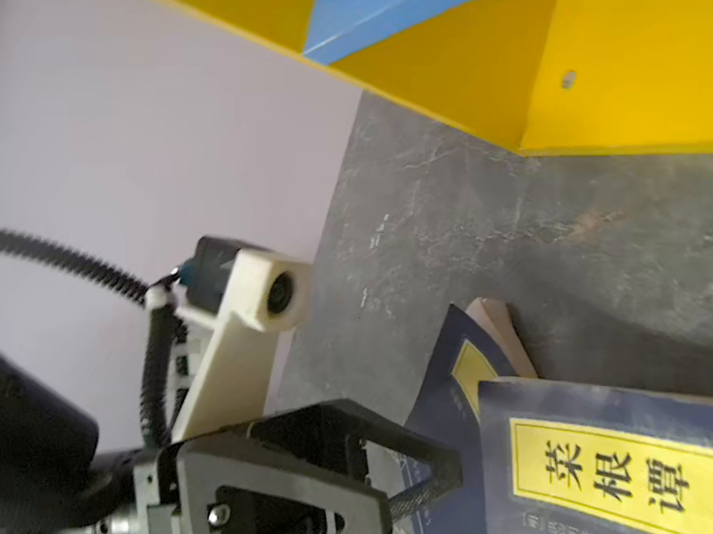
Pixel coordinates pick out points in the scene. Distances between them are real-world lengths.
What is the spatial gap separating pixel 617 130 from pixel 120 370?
600 mm

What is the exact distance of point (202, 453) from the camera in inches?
9.05

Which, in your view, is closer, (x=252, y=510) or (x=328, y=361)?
(x=252, y=510)

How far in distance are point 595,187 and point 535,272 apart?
5.5 centimetres

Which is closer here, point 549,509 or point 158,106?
point 549,509

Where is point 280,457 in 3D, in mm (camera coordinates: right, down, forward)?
(-26, 67, 233)

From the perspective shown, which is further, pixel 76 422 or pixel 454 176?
pixel 454 176

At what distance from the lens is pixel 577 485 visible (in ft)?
0.717

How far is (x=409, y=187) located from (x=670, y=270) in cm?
28.5

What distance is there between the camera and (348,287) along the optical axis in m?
0.578

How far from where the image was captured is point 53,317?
2.223 ft

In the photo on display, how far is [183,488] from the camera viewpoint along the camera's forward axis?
228 millimetres

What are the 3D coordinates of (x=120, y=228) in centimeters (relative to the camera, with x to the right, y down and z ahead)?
(-23.9, -3.8, 67.4)

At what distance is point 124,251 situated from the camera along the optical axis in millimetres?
681

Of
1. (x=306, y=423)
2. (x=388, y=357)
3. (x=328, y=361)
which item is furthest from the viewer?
(x=328, y=361)

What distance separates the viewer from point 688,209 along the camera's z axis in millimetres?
237

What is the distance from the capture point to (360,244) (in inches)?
22.51

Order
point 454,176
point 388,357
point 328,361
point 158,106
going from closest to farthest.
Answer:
point 454,176 < point 388,357 < point 328,361 < point 158,106

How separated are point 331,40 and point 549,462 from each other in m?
0.185

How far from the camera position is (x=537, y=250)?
1.068 ft

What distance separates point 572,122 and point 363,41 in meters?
0.125

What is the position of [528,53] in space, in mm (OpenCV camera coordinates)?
(101, -116, 336)

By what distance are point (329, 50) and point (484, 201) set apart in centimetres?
15.9
